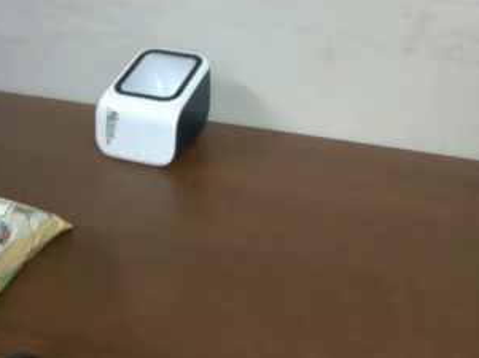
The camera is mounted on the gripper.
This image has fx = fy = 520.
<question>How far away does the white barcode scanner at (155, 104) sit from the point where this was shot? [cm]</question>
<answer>approximately 51.7 cm</answer>
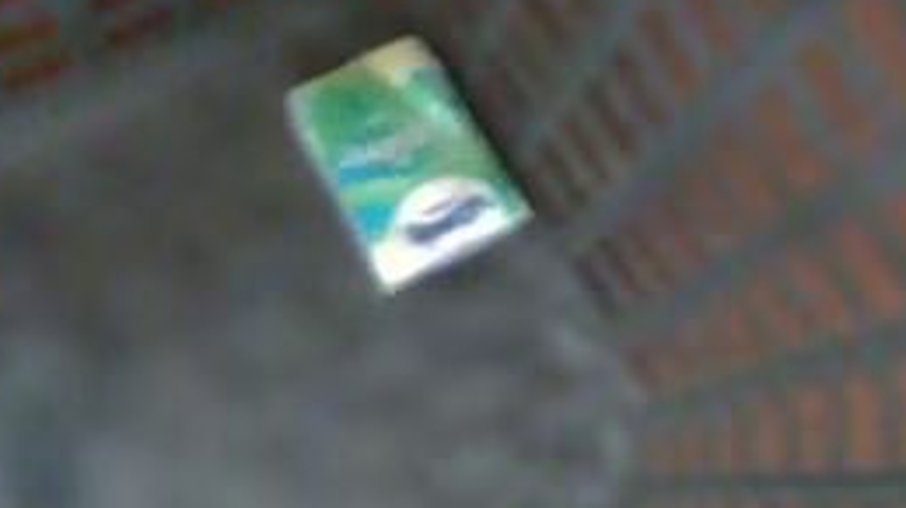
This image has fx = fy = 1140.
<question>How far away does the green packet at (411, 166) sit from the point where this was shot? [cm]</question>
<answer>approximately 38.2 cm</answer>
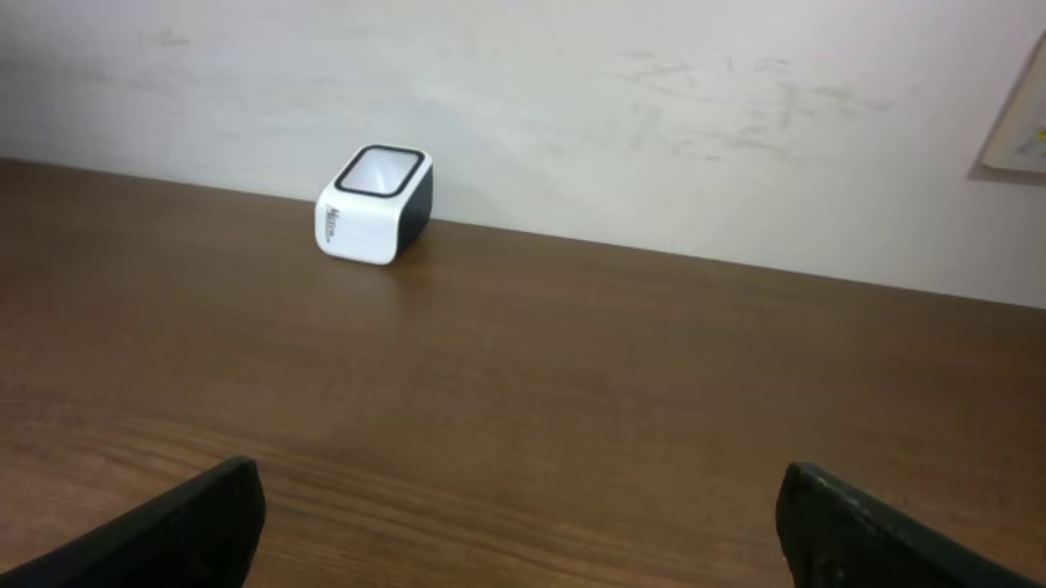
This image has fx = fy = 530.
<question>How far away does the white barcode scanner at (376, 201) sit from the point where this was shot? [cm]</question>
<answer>approximately 51.7 cm</answer>
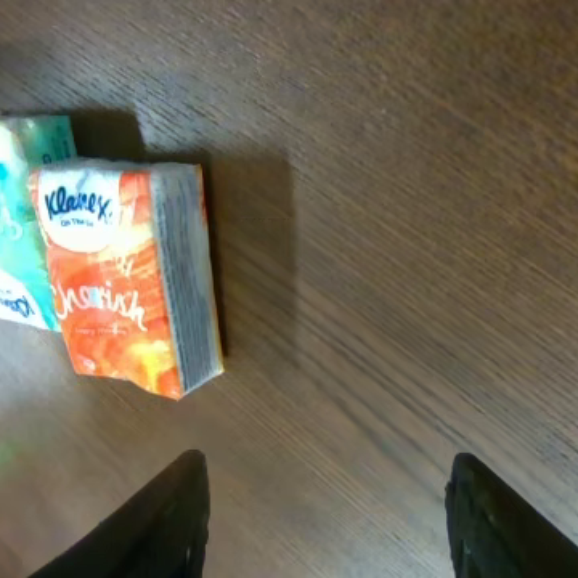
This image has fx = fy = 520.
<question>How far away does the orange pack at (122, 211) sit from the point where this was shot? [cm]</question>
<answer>approximately 15.4 cm</answer>
